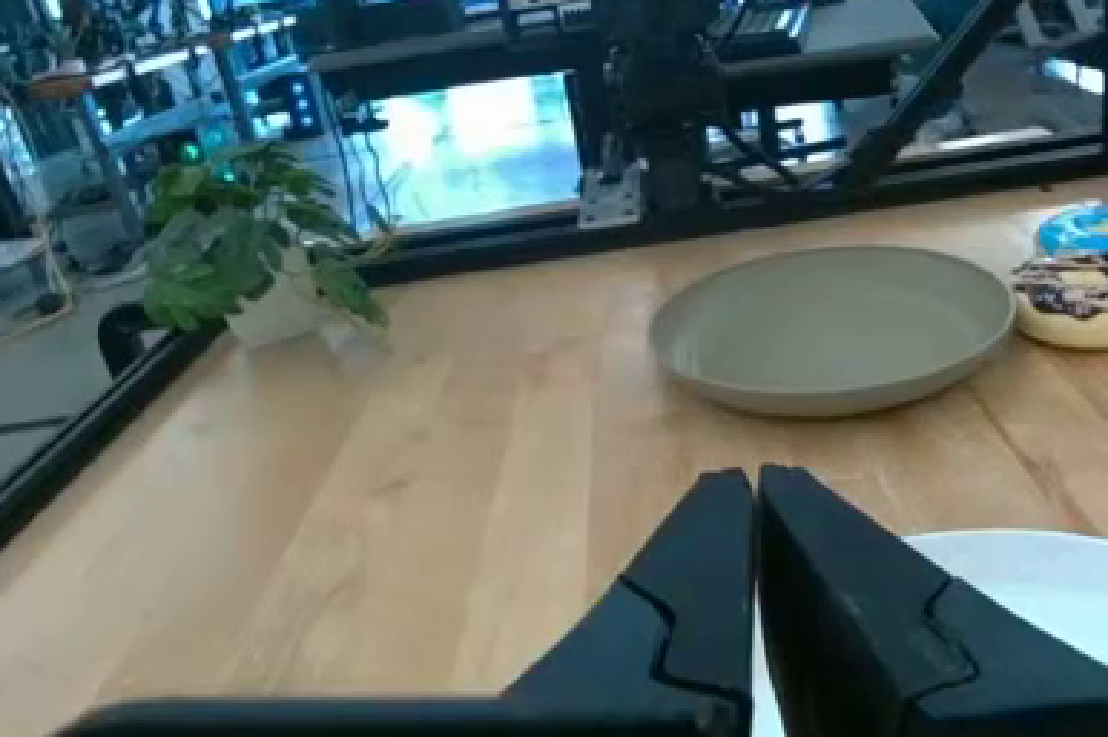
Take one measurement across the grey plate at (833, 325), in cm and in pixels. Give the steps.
Actual size ≈ 18.9 cm
Edges: (653, 348), (1013, 316)
Apparent size = √((1013 − 653)² + (348 − 316)²) = 361 px
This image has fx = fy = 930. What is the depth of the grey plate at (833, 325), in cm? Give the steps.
Depth = focal length × actual size ÷ apparent size = 930 × 18.9 ÷ 361 = 48.7 cm
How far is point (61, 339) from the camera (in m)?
2.899
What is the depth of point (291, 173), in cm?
64.9
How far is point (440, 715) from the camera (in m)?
0.035
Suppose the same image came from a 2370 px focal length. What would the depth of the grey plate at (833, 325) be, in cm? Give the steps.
Depth = focal length × actual size ÷ apparent size = 2370 × 18.9 ÷ 361 = 124.1 cm
